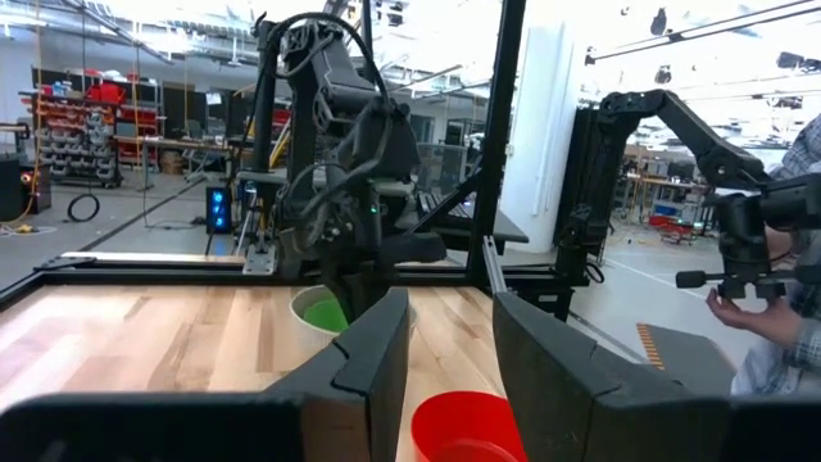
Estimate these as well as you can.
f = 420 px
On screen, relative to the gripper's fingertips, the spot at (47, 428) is lower.
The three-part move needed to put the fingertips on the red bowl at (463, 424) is 3.5 centimeters to the right, 24.0 centimeters down and 20.4 centimeters forward.
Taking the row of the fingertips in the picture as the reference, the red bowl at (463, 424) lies below it.
